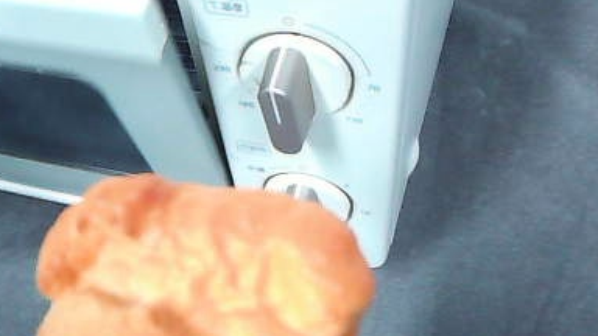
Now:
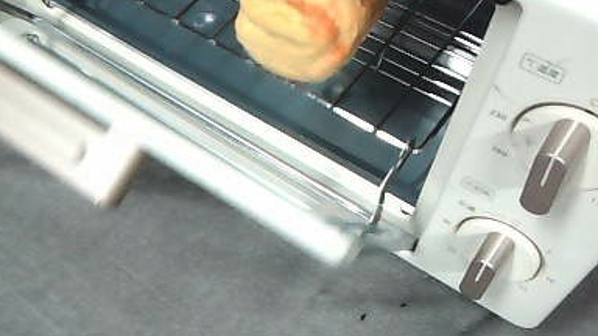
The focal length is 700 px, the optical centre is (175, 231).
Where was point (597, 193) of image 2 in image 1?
[346, 111]
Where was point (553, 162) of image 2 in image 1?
[273, 96]
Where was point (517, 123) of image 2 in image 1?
[241, 70]
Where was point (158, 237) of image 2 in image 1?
[4, 309]
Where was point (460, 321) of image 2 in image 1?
hidden
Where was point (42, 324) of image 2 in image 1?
out of view
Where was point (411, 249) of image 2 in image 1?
hidden
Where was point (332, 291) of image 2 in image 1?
hidden
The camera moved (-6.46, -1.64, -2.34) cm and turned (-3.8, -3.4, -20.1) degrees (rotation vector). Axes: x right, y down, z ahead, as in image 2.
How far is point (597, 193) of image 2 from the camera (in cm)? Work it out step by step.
In image 1: (346, 111)
Lens distortion: small
Without the rotation = (346, 111) rotated by (3.8, 3.4, 20.1) degrees = (432, 137)
Disparity in x = 432 − 597 = -165 px
Pixels from centre = 432 − 175 = 257 px
Depth = (focal length × move right − pixels from centre × move ahead) ÷ disparity = (700 × (-6.46) − 257 × (-2.34)) ÷ (-165) = (-4522 − (-601.38)) ÷ (-165) = -3920.62 ÷ (-165) = 23.8 cm
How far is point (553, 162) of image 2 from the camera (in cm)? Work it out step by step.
In image 1: (273, 96)
Lens distortion: small
Without the rotation = (273, 96) rotated by (3.8, 3.4, 20.1) degrees = (366, 97)
Disparity in x = 366 − 553 = -187 px
Pixels from centre = 366 − 175 = 191 px
Depth = (focal length × move right − pixels from centre × move ahead) ÷ disparity = (700 × (-6.46) − 191 × (-2.34)) ÷ (-187) = (-4522 − (-446.94)) ÷ (-187) = -4075.06 ÷ (-187) = 21.8 cm
